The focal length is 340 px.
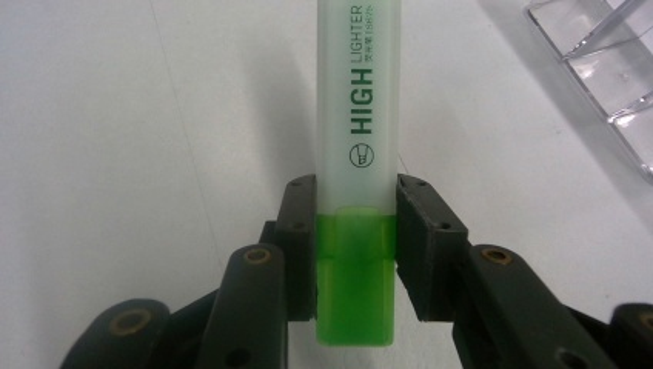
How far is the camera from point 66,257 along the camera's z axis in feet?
0.438

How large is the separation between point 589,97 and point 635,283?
0.324 ft

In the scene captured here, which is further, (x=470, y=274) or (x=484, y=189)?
(x=484, y=189)

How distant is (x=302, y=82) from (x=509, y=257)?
134mm

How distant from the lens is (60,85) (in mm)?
160

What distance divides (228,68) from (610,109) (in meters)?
0.206

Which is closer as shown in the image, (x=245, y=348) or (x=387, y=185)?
(x=245, y=348)

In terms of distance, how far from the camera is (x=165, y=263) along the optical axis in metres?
0.136

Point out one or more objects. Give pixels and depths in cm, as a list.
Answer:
- highlighter [354, 154]: 8.1 cm

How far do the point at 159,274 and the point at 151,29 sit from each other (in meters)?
0.128

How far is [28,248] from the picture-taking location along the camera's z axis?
0.134 metres

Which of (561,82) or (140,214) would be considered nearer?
(140,214)

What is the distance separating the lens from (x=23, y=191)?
0.141 meters

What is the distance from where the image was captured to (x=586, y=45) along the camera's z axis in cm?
18.0

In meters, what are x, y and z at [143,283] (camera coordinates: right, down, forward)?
(-0.073, 0.040, 0.133)

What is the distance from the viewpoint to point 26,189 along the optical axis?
141mm

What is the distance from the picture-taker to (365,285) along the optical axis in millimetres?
82

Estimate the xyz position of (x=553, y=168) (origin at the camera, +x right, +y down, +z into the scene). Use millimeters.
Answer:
(115, -8, 167)
